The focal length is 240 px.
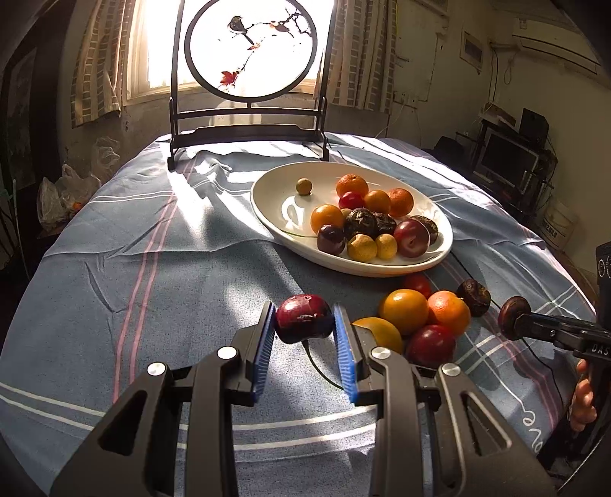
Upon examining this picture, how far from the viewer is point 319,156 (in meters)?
0.535

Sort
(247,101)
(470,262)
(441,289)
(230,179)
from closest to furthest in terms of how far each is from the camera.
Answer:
(441,289), (470,262), (230,179), (247,101)

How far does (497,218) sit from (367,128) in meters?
0.993

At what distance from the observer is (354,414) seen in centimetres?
11.9

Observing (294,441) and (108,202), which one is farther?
(108,202)

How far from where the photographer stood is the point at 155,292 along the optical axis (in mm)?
173

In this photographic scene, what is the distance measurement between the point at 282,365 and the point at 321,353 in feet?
0.094

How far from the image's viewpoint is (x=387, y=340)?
0.437ft

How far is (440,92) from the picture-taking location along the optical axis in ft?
3.646

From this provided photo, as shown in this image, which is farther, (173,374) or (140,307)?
(140,307)

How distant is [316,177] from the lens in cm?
35.9

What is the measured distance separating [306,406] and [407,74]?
1.586 m

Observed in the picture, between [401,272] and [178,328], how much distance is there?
7.29 inches

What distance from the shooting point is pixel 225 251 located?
0.727 feet

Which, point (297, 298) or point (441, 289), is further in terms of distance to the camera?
point (441, 289)

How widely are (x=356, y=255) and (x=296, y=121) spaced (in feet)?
3.660

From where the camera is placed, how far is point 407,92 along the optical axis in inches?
43.72

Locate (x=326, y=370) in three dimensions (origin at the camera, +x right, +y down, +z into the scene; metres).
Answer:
(0.015, 0.082, 0.144)

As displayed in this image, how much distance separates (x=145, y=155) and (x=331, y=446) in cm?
60.1

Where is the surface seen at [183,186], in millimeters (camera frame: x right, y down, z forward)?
(-191, -98, 326)

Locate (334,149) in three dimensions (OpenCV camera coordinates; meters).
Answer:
(0.079, -0.270, 0.598)

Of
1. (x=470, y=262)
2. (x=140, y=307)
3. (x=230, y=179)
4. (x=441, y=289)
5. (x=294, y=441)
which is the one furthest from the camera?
(x=230, y=179)

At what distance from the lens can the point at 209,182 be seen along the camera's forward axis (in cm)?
30.3
